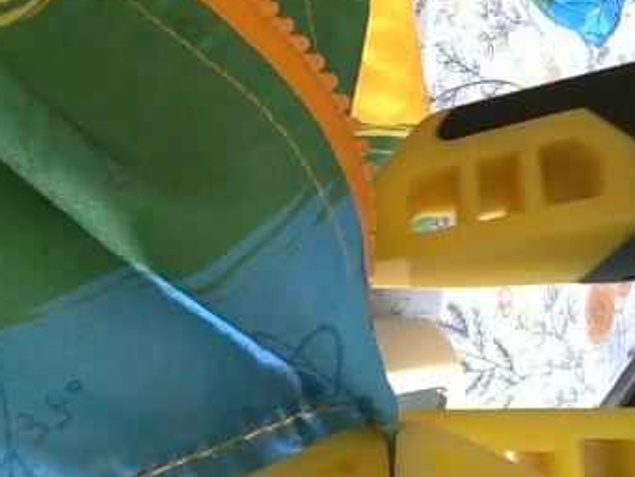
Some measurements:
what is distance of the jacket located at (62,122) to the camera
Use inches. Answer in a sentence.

The distance from the camera to the jacket located at (62,122) is 3.6 in.

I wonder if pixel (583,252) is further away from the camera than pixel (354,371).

yes

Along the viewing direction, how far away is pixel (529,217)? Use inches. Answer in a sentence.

The distance between the camera and pixel (529,217) comes out to 4.6 in.

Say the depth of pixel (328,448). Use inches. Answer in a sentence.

The range from the camera to pixel (328,448) is 3.3 in.

